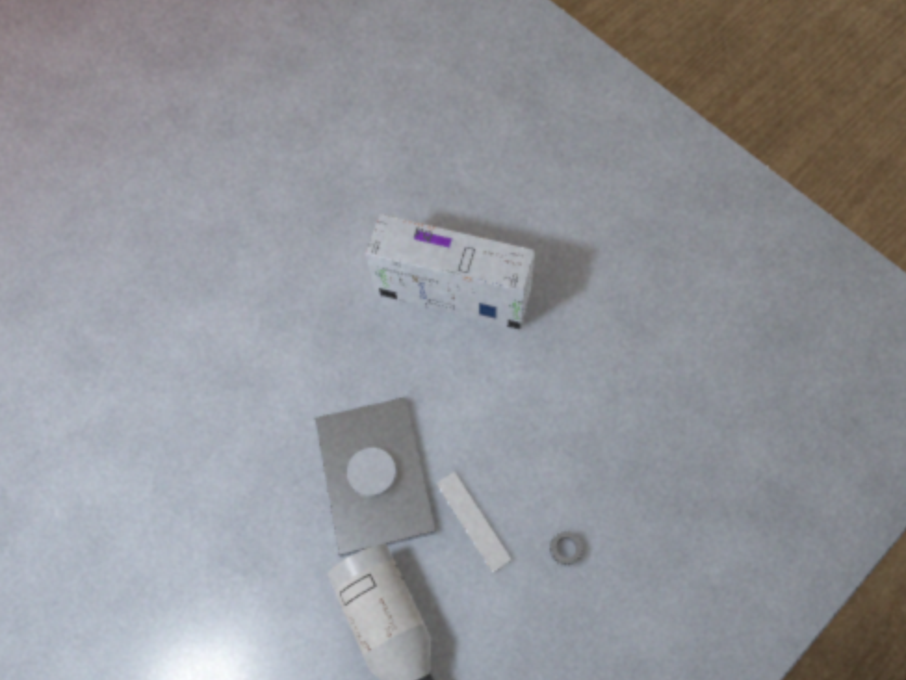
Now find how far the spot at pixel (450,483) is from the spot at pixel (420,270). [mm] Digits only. 188
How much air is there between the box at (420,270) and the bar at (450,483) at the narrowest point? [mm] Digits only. 148
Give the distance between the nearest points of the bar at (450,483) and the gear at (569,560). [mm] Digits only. 33
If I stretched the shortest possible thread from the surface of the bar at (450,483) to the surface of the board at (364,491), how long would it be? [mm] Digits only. 9
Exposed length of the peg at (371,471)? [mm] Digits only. 12
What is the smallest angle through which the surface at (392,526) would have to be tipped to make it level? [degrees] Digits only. 0
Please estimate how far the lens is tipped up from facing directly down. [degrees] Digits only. 23
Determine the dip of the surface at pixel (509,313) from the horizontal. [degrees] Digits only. 90
